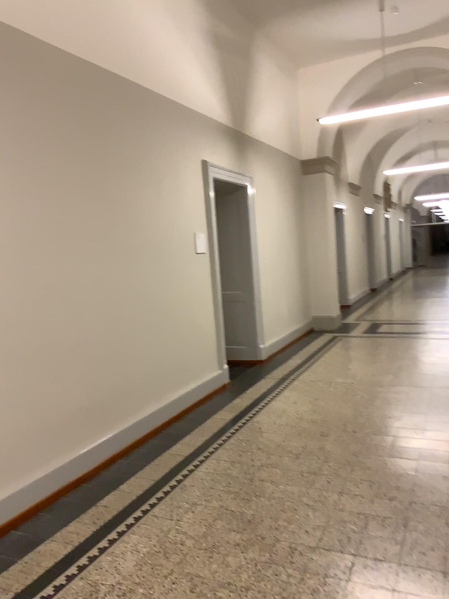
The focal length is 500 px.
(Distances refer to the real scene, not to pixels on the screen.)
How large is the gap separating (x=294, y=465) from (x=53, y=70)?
3.18 metres

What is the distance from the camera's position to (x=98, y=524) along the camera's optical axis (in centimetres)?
281

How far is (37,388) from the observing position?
321 cm

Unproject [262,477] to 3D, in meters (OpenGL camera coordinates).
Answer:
(0.25, -1.21, -3.26)

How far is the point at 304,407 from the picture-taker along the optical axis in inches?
180

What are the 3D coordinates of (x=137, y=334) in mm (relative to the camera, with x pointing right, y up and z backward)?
(-733, -357, -4258)

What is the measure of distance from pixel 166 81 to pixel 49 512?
3878 mm

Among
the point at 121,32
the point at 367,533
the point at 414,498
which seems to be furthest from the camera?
the point at 121,32

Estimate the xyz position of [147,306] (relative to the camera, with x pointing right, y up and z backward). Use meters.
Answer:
(-0.67, -0.12, -4.40)

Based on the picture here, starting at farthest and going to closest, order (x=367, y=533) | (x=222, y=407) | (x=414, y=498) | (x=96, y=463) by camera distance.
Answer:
(x=222, y=407) > (x=96, y=463) > (x=414, y=498) > (x=367, y=533)

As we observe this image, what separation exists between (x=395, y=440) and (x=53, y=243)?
2846mm

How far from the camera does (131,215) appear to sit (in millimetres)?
4219

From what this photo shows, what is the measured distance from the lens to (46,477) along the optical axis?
10.5 feet

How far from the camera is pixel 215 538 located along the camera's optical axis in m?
2.63

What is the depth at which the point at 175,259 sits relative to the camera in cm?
484

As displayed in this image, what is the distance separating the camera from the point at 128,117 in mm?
4238

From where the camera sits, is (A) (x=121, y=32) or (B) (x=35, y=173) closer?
(B) (x=35, y=173)

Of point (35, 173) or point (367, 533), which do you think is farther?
point (35, 173)

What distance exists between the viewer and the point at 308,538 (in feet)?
8.43

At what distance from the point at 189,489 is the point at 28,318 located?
1493mm

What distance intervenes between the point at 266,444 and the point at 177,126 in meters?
3.18

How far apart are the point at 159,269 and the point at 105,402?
52.6 inches

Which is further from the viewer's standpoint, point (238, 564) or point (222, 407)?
point (222, 407)
